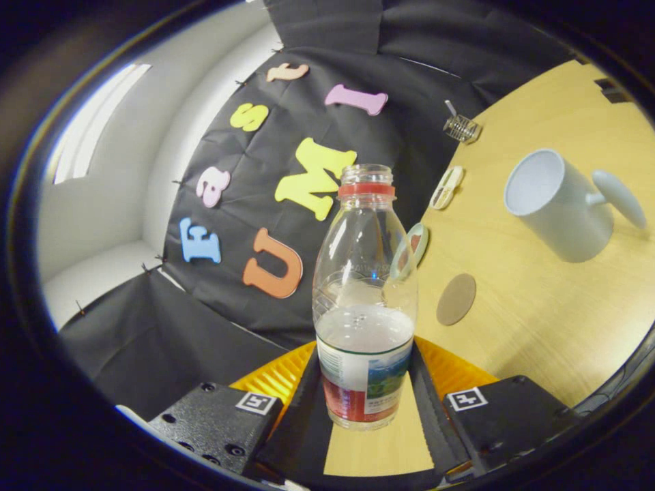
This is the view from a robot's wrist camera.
Ranking the spot at (342, 406) and the round brown coaster at (456, 299) by depth, the farther comes out as the round brown coaster at (456, 299).
Of the spot at (374, 305) and the spot at (452, 295), the one farther from the camera is the spot at (452, 295).
As the crow flies, the spot at (300, 128) to the round brown coaster at (456, 299) is 1.009 meters.
From the lens, the spot at (370, 181) is about 0.108 meters away.
Of the spot at (512, 231) and the spot at (300, 128), the one with the larger depth is the spot at (300, 128).
From where the picture was taken, the spot at (361, 181) is about 0.109 meters away.
